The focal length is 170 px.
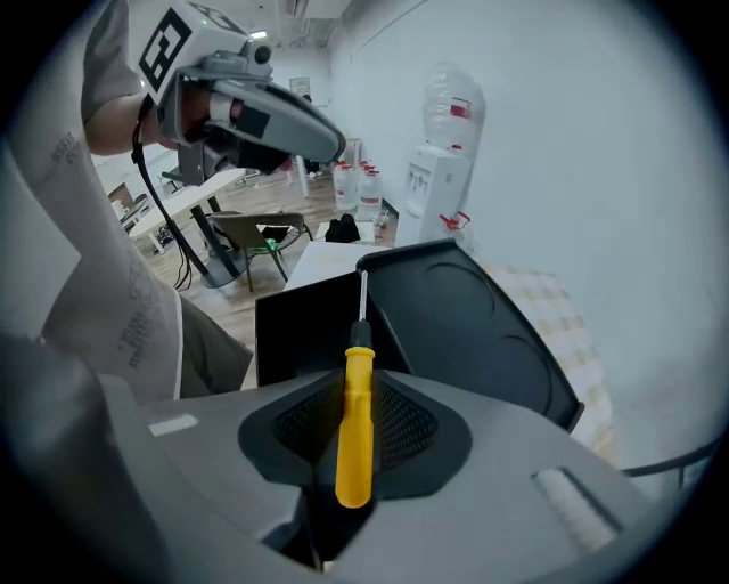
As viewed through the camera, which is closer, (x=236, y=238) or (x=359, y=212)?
(x=236, y=238)

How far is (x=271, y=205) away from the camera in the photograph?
2.137 m

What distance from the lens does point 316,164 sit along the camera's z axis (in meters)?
2.698

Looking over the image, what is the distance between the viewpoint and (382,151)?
1.655 meters

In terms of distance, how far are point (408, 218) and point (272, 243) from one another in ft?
3.081

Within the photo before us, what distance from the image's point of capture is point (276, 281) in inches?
48.94

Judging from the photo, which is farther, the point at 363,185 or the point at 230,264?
the point at 363,185

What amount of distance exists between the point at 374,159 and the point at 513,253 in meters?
1.957

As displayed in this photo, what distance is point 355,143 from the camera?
1.989 metres

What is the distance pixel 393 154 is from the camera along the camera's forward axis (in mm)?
1492

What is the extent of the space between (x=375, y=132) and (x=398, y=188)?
81.3 centimetres

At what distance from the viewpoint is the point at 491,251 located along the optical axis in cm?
89.7

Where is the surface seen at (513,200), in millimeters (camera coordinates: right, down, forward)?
(762, -453, 657)

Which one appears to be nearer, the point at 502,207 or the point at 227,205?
the point at 502,207

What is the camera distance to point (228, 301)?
3.721ft

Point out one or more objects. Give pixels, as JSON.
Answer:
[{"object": "black container", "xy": [456, 319]}, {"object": "yellow-handled screwdriver", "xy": [355, 422]}]

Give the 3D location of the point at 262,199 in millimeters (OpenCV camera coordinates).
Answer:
(-1570, -1404, 2291)

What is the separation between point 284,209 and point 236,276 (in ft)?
4.102
